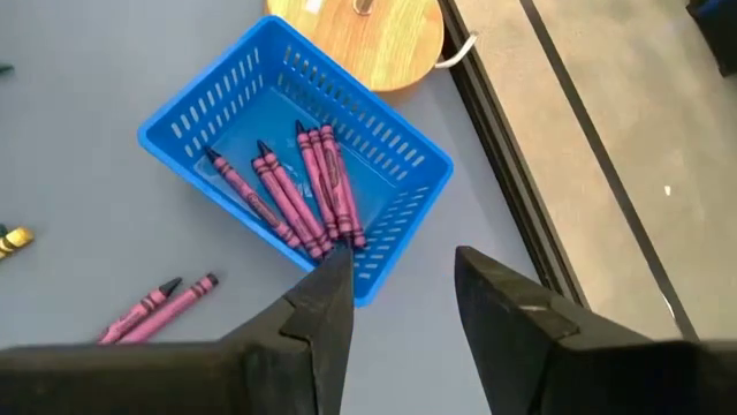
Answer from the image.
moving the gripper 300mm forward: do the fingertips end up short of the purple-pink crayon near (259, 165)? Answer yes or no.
No.
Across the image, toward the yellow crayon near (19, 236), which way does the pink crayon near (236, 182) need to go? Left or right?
left
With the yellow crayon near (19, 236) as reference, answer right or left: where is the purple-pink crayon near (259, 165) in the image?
right
